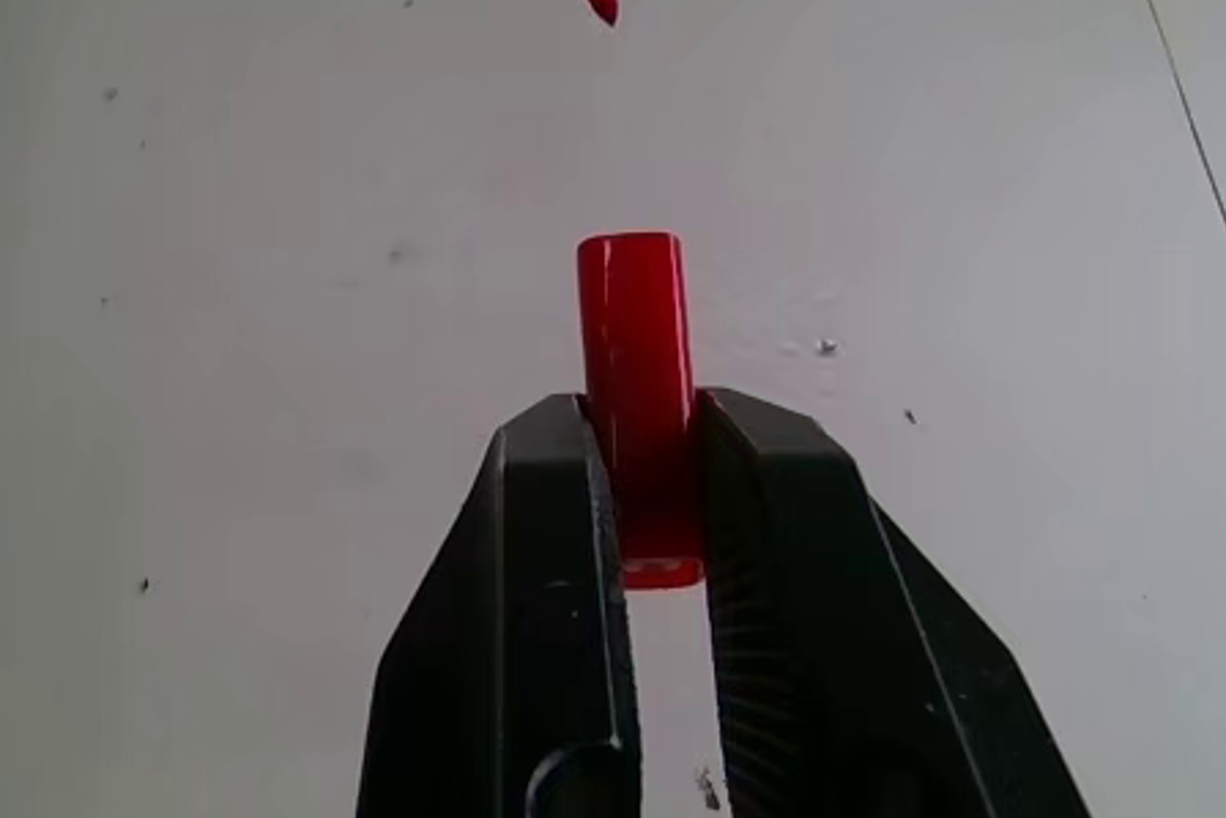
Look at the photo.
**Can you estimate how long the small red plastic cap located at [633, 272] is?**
3.4 centimeters, roughly.

